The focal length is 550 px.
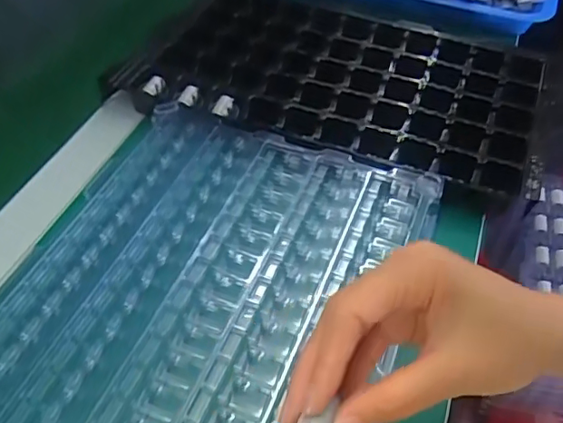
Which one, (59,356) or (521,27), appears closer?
(59,356)

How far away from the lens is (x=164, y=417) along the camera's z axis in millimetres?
294

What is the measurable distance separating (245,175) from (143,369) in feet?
0.53

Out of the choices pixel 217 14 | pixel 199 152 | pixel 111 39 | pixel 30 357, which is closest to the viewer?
pixel 30 357

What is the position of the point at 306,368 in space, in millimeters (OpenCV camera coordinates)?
(10, 62, 214)

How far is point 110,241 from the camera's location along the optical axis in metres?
0.37

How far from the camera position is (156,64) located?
1.583 ft

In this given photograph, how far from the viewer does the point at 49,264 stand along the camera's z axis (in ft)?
1.17

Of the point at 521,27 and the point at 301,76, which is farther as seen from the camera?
the point at 521,27

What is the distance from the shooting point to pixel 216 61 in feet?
1.68

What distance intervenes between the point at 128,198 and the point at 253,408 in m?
0.18

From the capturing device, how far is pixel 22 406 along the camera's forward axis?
0.30m

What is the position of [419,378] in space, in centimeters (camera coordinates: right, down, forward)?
(5.5, 6.6, 20.9)

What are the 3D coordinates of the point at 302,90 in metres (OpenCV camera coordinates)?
(0.018, -0.103, 0.475)

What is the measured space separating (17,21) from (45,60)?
120 mm

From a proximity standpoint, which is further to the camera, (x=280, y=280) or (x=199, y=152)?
(x=199, y=152)

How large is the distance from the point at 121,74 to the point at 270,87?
0.402 feet

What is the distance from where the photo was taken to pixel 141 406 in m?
0.30

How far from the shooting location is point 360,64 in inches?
19.80

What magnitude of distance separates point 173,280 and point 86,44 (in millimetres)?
1245

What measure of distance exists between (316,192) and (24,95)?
1.41 meters

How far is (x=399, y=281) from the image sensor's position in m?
0.21

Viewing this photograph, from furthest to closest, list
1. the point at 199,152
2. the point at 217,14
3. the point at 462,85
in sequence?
the point at 217,14
the point at 462,85
the point at 199,152
